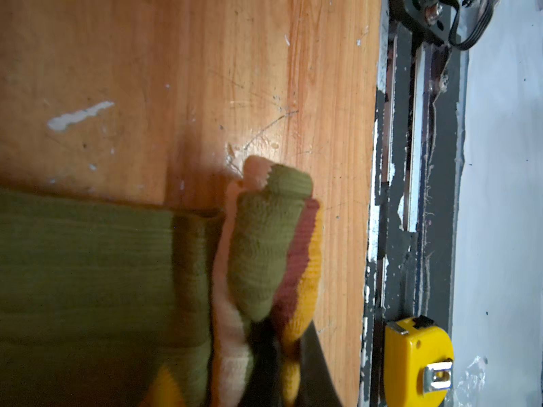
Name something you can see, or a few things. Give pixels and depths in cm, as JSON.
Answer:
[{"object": "olive green sock", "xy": [62, 264], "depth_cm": 7.4}]

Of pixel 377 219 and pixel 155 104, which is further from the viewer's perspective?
pixel 377 219

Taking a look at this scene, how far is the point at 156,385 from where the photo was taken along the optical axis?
8.6 cm

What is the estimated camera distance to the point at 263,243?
0.225 ft

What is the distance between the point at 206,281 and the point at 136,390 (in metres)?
0.041

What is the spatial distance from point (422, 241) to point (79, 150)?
0.218m

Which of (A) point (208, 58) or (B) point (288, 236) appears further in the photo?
(A) point (208, 58)

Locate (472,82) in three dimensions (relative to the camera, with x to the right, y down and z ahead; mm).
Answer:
(201, -113, 211)

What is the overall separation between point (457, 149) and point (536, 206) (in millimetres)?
287

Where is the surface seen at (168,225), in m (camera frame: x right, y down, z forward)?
(-0.037, 0.007, 0.087)

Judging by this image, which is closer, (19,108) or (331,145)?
(19,108)

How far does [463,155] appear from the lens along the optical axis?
208mm

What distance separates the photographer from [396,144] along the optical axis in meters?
0.164

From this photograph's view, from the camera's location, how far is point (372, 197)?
0.506 ft

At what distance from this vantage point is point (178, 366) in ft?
0.283

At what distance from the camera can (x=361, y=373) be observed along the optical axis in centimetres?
15.8

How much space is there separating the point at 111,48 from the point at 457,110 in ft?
0.851

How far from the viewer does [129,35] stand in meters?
0.084
